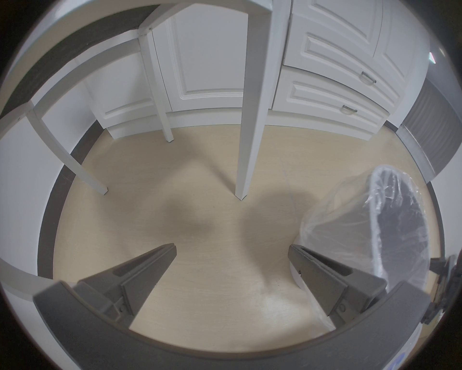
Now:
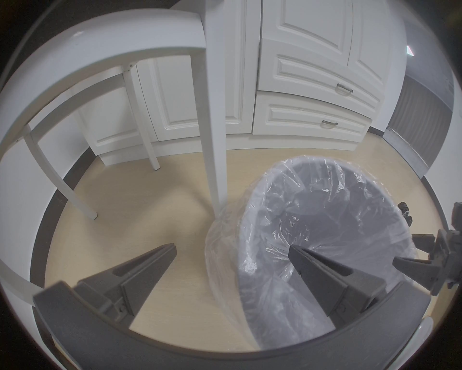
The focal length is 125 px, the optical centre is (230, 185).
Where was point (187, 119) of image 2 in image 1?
[205, 88]
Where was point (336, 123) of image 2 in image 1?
[356, 110]
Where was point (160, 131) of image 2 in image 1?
[175, 101]
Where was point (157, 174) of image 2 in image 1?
[171, 146]
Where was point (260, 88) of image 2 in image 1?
[285, 63]
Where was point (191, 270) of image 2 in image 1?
[209, 244]
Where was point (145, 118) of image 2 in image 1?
[159, 87]
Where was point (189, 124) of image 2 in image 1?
[206, 94]
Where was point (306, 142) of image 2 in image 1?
[324, 124]
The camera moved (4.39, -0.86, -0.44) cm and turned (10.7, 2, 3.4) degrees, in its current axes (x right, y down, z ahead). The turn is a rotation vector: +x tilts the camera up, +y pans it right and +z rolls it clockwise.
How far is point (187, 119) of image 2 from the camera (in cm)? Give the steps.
In image 1: (205, 88)
Lens distortion: too large to triangulate
Depth: about 42.9 cm
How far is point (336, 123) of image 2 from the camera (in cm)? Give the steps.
In image 1: (356, 110)
Lens distortion: too large to triangulate
Depth: about 47.2 cm
